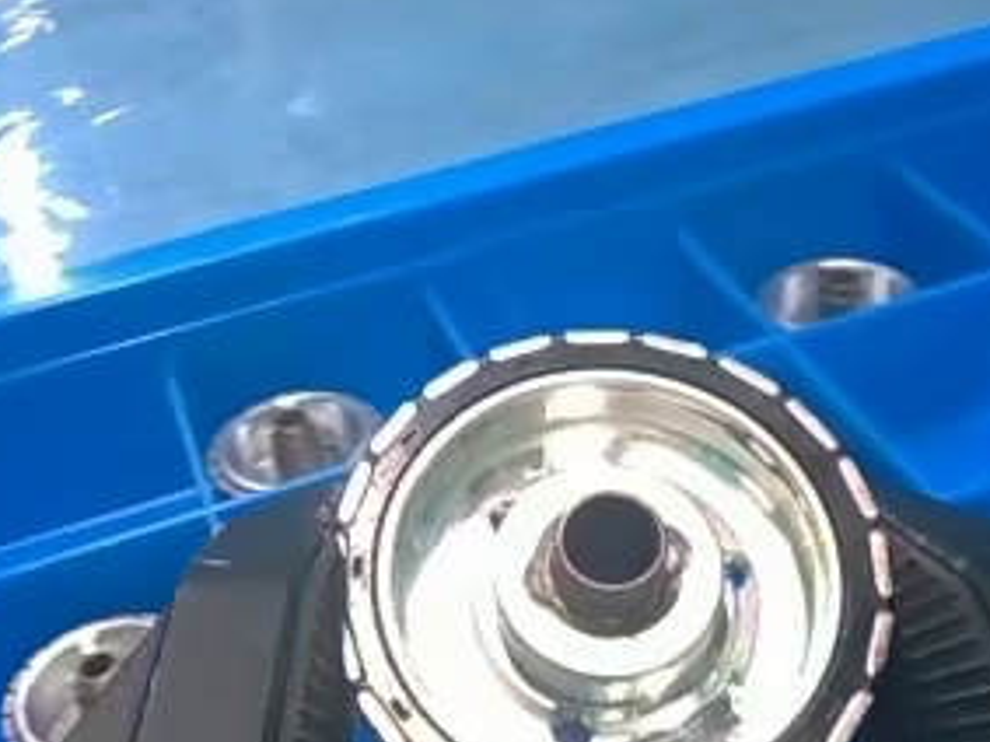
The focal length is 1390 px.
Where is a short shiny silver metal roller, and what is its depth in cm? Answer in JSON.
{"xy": [606, 603], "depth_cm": 8.3}
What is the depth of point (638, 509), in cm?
8.6
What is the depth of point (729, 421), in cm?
9.2
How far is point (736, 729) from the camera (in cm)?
8.1
